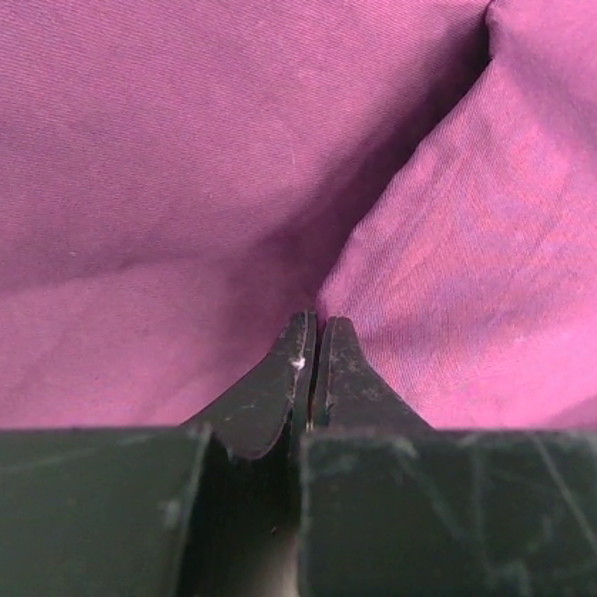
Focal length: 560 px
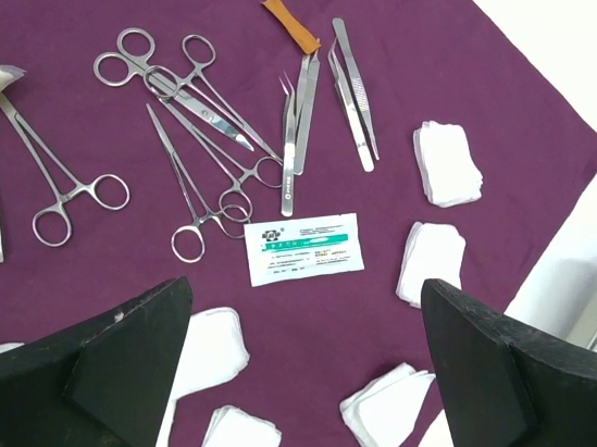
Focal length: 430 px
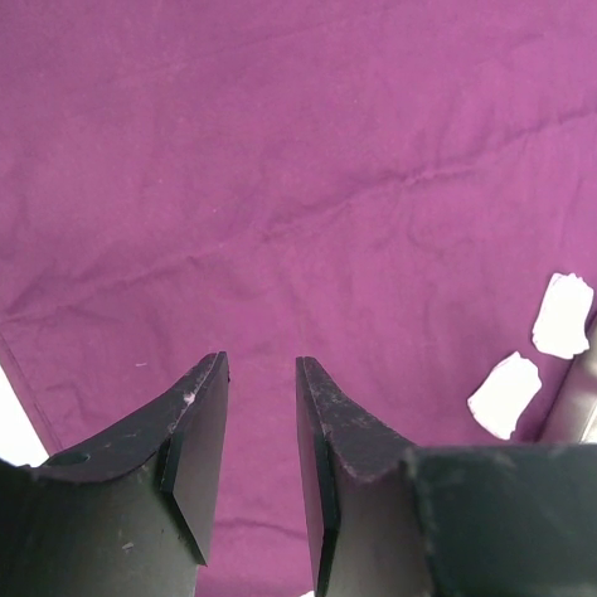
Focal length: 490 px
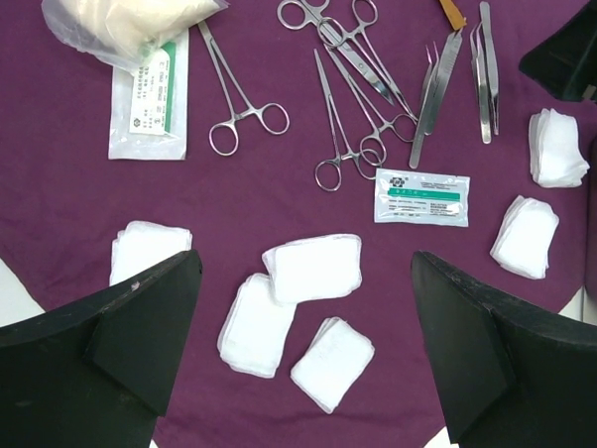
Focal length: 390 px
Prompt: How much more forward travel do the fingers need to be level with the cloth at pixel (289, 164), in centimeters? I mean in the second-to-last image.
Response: 21.2 cm along the approach axis.

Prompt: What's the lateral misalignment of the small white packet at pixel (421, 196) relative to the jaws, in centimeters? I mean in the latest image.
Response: 10.0 cm right, approximately.

